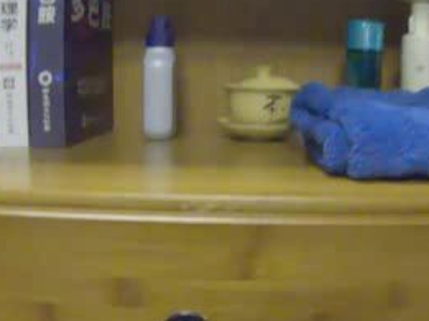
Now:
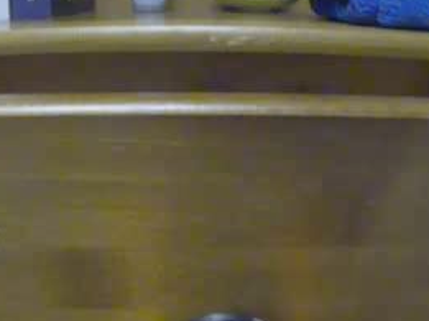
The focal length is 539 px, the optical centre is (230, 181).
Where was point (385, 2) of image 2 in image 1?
[353, 157]
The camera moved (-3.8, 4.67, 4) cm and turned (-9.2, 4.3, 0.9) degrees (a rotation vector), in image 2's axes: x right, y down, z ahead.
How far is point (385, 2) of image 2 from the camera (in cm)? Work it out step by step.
Same point in image 1: (353, 157)
Lens distortion: too large to triangulate
Estimated depth ≈ 29.1 cm
